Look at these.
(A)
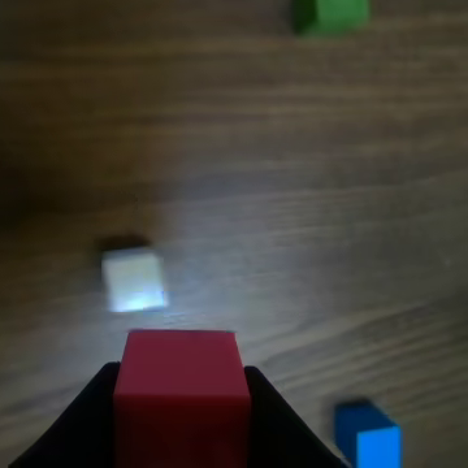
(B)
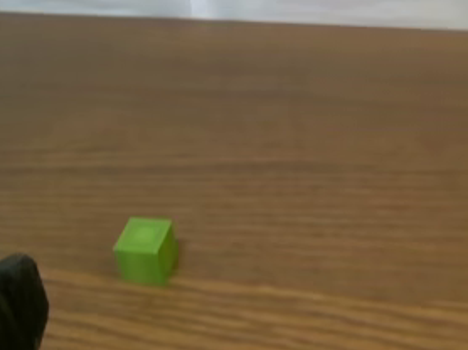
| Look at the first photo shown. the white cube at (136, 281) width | 28 mm |
